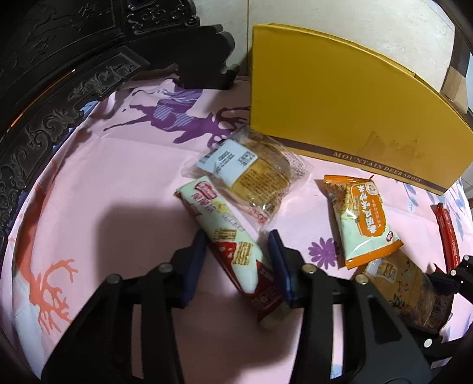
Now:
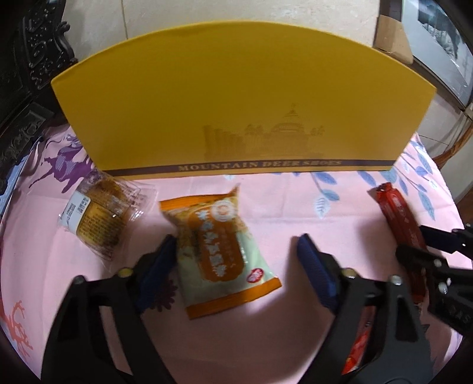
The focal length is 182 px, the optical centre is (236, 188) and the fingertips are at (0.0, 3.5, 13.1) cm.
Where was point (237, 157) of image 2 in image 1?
[374, 158]
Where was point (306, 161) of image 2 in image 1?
[405, 173]
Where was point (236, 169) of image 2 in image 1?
[368, 167]
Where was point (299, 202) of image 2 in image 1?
[400, 201]
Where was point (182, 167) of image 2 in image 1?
[336, 153]
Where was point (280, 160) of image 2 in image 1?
[393, 168]
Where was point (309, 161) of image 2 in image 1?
[407, 174]
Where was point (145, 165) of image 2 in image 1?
[307, 142]
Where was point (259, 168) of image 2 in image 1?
[381, 170]
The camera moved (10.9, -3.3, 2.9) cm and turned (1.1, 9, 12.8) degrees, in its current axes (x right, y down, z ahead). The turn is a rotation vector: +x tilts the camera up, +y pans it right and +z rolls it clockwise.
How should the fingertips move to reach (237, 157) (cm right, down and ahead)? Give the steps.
Match in image 1: (374, 158)
Lens distortion: too large to triangulate
Estimated depth ≈ 13.9 cm
Right of the camera = (x - centre x) * depth / focal length = (237 - 236) * 13.9 / 182 = 0.1 cm
Down from the camera = (y - centre y) * depth / focal length = (157 - 188) * 13.9 / 182 = -2.4 cm
Offset = (right, down, depth) - fingertips = (0.1, -2.4, 13.9) - (0.0, 3.5, 13.1) = (0.1, -5.9, 0.8) cm
Is that point where the fingertips would close? no
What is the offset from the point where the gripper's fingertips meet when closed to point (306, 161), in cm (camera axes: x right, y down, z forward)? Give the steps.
Match in image 1: (405, 173)
Lens distortion: too large to triangulate
Estimated depth ≈ 14.4 cm
Right of the camera ≈ 5.9 cm
Down from the camera ≈ -2.3 cm
Offset = (right, down, depth) - fingertips = (5.9, -2.3, 14.4) - (0.0, 3.5, 13.1) = (5.9, -5.8, 1.3) cm
Is that point where the fingertips would close? no
